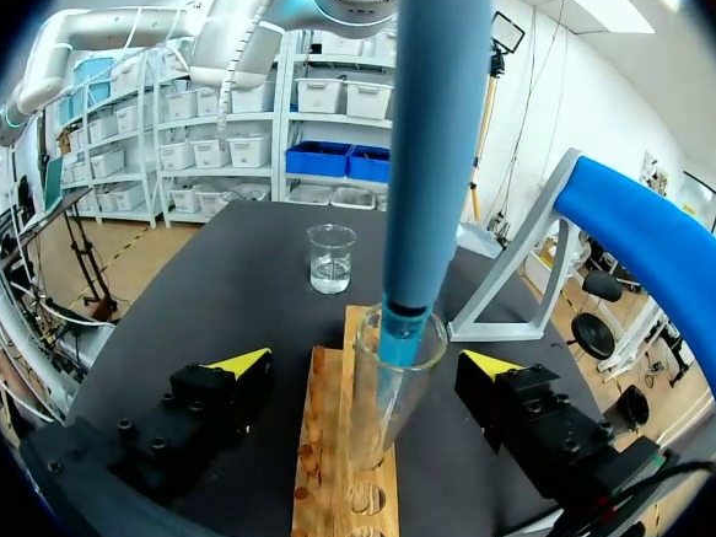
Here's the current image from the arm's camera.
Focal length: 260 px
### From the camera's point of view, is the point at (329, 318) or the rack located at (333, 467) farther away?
The point at (329, 318).

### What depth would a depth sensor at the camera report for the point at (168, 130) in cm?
Around 176.7 cm.

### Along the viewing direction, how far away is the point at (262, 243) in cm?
Around 46.7 cm.

